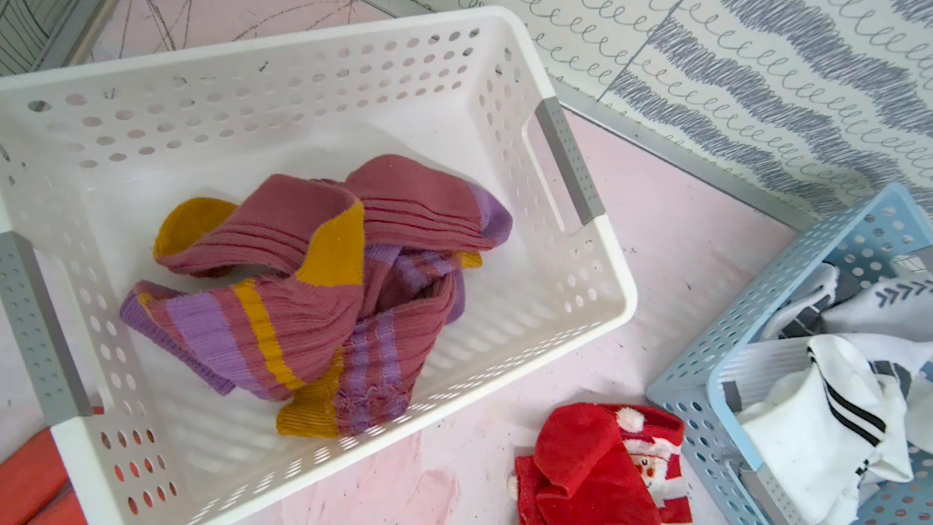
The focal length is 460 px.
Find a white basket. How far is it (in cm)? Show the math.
Pixel: (295, 44)
Opposite edges: (16, 343), (564, 118)
Size in the image = sqrt((564 - 16)^2 + (343 - 118)^2) = 592 px
True size ≈ 29.8 cm
Distance from the camera = focal length * true size / size in the image = 460 * 29.8 / 592 = 23.2 cm
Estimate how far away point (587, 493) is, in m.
0.327
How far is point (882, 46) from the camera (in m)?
0.327
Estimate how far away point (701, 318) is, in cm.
41.0
